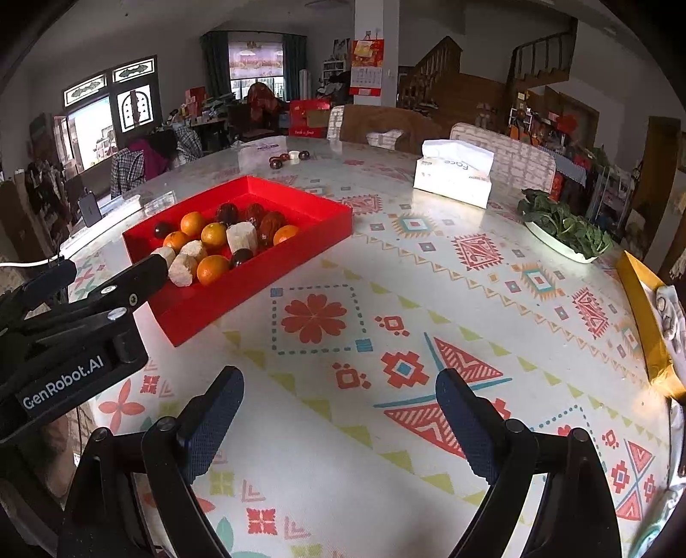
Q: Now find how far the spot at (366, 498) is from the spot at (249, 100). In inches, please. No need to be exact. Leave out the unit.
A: 155
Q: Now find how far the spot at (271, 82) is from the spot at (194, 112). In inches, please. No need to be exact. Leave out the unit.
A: 102
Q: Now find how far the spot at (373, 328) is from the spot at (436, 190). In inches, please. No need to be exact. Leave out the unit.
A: 13
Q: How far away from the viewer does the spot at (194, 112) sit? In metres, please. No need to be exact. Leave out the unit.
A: 2.83
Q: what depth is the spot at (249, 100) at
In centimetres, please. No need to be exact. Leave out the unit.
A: 267
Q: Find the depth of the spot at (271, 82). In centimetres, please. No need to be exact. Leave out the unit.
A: 433
